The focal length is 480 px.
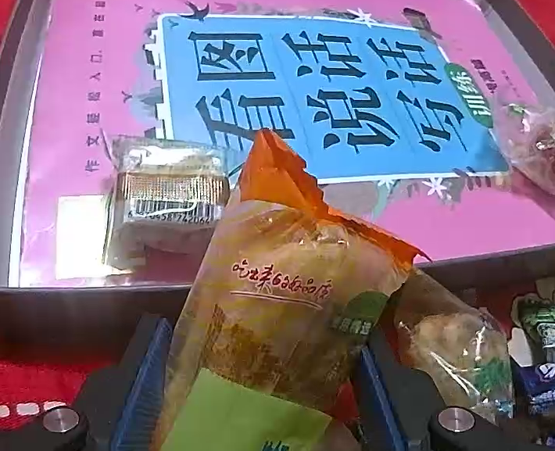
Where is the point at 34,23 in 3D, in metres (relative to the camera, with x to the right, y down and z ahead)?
(-0.116, -0.095, 0.193)

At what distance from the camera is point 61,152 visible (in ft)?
0.569

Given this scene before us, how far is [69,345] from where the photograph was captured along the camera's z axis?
0.135 meters

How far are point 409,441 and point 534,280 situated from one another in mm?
156

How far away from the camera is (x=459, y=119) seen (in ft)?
0.781

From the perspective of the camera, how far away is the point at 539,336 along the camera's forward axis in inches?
6.88

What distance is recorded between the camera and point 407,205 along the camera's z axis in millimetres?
197

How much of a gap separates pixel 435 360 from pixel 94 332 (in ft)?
0.330

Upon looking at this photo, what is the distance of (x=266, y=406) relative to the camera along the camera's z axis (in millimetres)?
98

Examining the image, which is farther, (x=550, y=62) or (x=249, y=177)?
(x=550, y=62)

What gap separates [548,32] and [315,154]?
256 millimetres

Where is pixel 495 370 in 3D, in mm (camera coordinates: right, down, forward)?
(65, 44, 130)

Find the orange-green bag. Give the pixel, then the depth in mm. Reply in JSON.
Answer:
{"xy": [273, 348], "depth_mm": 96}

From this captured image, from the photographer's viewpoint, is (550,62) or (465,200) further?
(550,62)

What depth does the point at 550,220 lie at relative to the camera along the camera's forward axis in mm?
215

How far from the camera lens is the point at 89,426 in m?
0.077

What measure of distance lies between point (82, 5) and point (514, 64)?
0.268 meters

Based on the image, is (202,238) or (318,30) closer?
(202,238)
